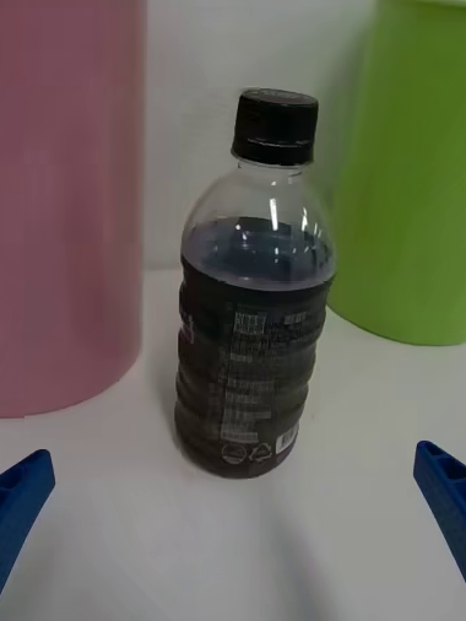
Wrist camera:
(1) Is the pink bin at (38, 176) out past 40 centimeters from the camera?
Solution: no
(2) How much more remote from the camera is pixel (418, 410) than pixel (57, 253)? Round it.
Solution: Approximately 8 centimeters.
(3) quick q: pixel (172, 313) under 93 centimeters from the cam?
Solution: yes
